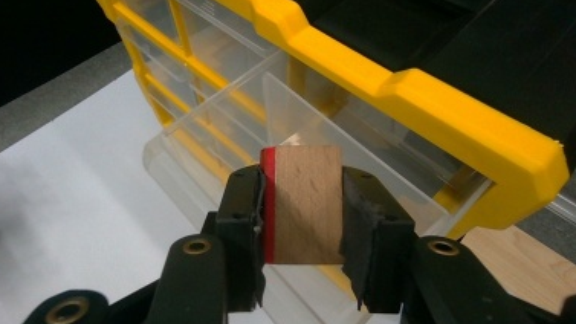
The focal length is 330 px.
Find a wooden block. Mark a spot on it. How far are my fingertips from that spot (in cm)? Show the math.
Where the fingertips would meet: at (292, 202), depth ≈ 11.2 cm
Wooden block: at (301, 167), depth ≈ 9.6 cm
Ahead = object depth − fingertip depth = 9.6 − 11.2 = -1.6 cm
Right of the fingertips ≈ 0.1 cm
Down from the fingertips ≈ -1.1 cm
Distance = √(ahead² + right² + down²) = √((-1.6)² + 0.1² + (-1.1)²) = 1.9 cm
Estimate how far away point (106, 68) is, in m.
1.361
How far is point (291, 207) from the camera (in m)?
0.094
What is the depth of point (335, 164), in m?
0.096
